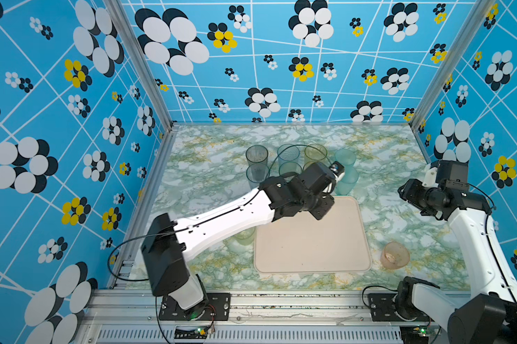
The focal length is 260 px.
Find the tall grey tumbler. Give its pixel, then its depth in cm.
(261, 154), 96.8 cm
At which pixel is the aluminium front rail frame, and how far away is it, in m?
(134, 317), 0.744 m
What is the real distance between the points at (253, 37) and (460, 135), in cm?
86.2
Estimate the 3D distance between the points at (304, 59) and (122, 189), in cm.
84.0
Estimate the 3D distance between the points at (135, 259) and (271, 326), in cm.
48.3
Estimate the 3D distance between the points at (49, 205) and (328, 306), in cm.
79.5
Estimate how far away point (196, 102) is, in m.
1.171
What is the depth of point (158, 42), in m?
0.963
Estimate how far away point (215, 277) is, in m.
0.811
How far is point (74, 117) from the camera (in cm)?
70.1
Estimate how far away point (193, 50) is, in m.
0.983
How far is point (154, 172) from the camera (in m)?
1.112
